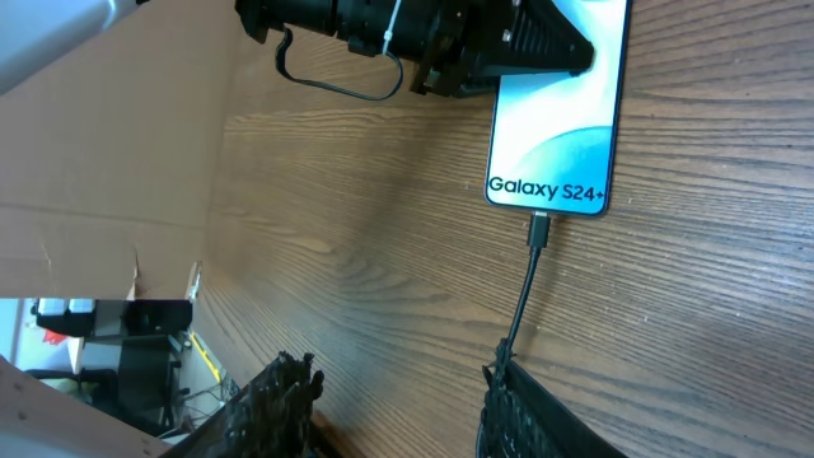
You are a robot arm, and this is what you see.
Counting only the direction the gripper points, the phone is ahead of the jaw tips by 0.202 metres.
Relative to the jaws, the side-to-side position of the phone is 0.100 metres right.
